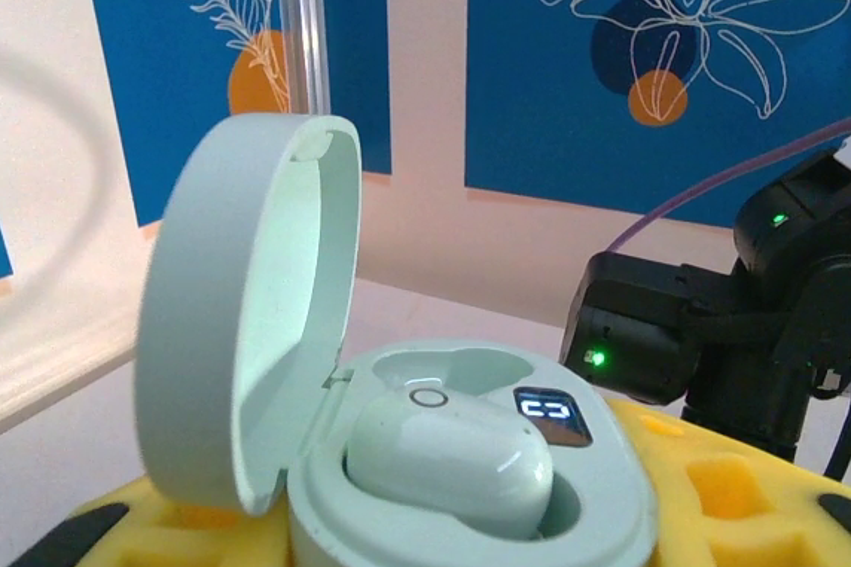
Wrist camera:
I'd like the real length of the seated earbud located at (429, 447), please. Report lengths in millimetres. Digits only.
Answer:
23
